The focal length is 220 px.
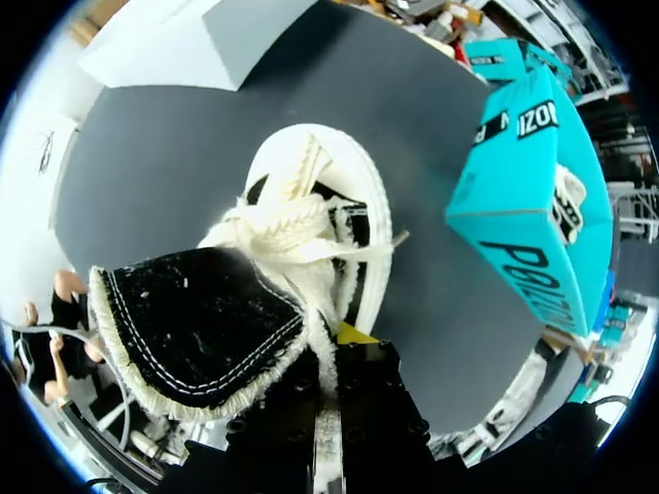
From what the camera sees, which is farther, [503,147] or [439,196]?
[439,196]

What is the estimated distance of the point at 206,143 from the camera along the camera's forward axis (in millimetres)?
221

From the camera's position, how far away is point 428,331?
0.27 meters

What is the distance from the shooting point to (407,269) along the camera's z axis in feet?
0.84

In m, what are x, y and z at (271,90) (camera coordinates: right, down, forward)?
(-0.076, -0.199, 0.224)

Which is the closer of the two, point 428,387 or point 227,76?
point 227,76

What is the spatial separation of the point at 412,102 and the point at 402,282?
247 mm

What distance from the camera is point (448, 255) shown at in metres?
0.26

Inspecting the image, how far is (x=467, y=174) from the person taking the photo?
234 millimetres

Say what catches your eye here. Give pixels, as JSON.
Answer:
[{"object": "shoe tongue", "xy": [201, 329]}]

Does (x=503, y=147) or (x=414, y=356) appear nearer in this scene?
(x=503, y=147)

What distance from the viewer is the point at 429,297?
261 millimetres

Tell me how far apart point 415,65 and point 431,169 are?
0.19 metres

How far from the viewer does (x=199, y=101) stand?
21.4cm

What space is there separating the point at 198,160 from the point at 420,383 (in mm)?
450

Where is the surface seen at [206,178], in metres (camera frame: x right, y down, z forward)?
(-0.149, -0.079, 0.225)

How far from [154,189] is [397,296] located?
13.80 inches

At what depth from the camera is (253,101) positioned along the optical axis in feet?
0.73
